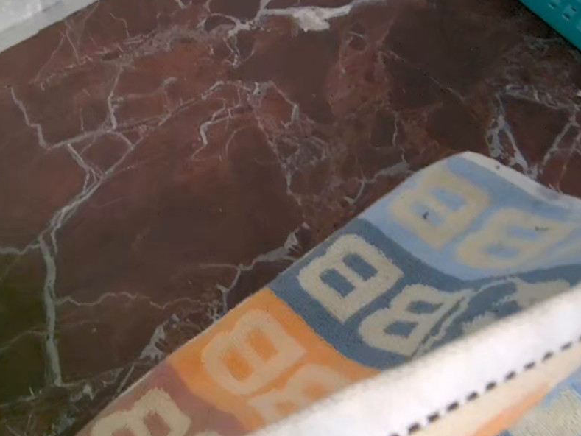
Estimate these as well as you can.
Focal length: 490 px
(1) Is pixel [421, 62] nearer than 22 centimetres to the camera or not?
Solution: No.
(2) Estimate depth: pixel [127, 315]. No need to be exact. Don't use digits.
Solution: Twenty-five centimetres.
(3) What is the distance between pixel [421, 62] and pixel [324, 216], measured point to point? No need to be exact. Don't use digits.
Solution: Twelve centimetres.
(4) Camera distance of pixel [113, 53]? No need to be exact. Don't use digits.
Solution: Thirty-three centimetres.
